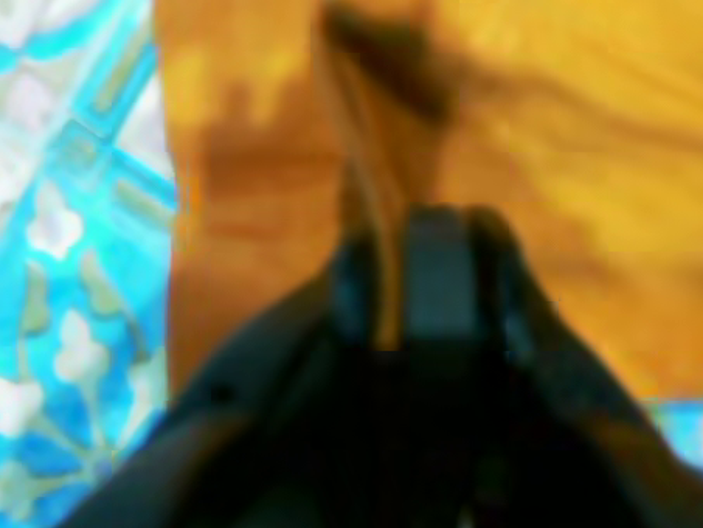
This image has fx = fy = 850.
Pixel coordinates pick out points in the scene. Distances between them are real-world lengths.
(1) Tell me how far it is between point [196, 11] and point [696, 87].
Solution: approx. 9.6 centimeters
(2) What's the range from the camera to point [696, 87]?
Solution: approx. 14.6 centimeters
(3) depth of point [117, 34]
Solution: approx. 18.3 centimeters
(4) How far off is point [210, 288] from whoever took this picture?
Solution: approx. 17.0 centimeters
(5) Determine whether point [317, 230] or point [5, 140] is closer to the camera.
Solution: point [317, 230]
